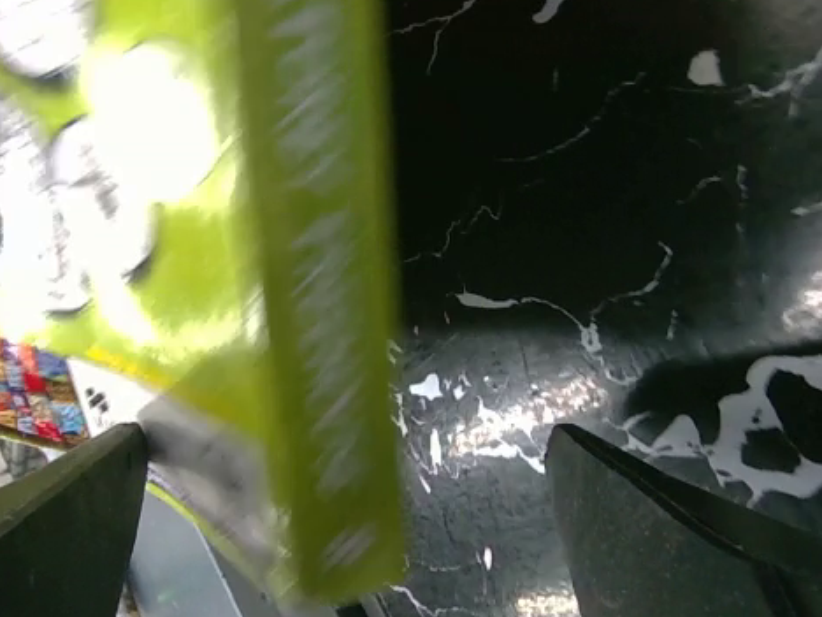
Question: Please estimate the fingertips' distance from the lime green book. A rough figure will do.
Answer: About 3 inches.

